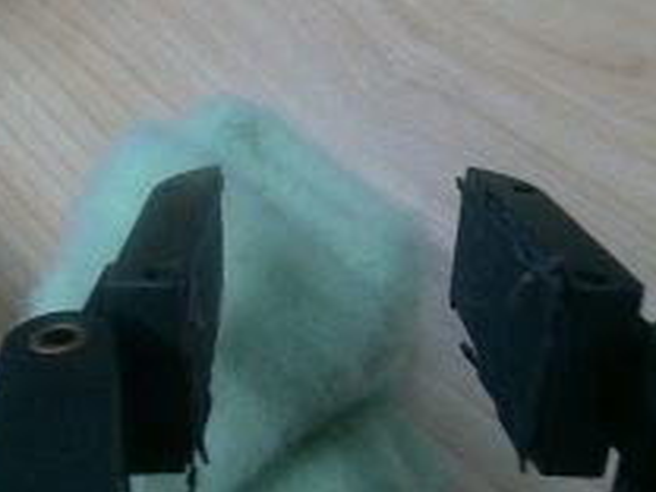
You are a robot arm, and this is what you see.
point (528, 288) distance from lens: 82 mm
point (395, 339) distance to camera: 155 mm
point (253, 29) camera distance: 204 mm
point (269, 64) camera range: 198 mm
